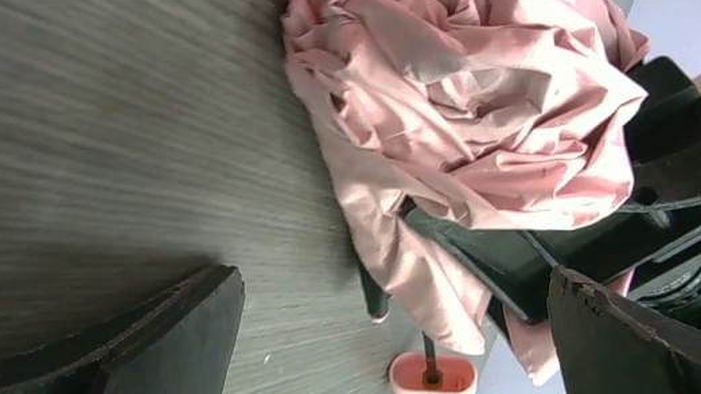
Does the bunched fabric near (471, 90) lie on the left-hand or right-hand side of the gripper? For the bunched fabric, it's right.
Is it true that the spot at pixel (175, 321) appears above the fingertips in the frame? No.
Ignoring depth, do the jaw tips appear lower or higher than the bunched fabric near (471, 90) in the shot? In the shot, the jaw tips appear lower than the bunched fabric near (471, 90).
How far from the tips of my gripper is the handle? My estimate: 19.9 centimeters.
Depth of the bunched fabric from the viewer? 12.8 centimeters or so.
